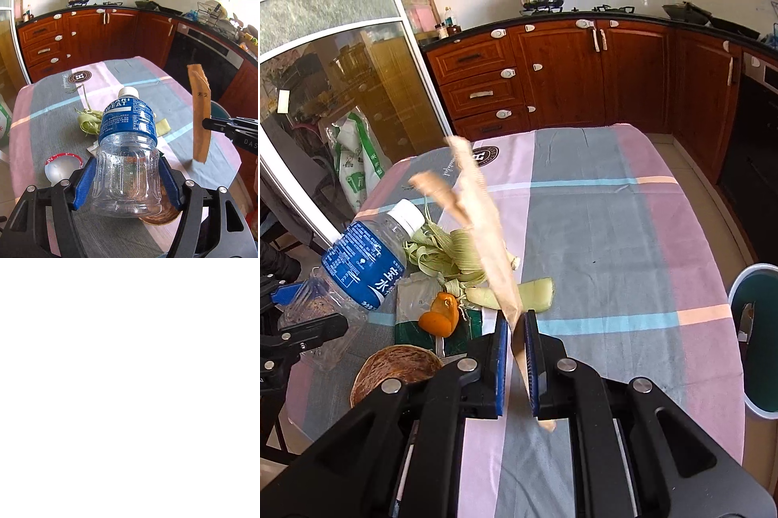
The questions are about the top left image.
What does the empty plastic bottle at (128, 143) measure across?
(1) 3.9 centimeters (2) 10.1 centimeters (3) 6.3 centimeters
3
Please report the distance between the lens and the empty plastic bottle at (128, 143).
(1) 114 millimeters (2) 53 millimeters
1
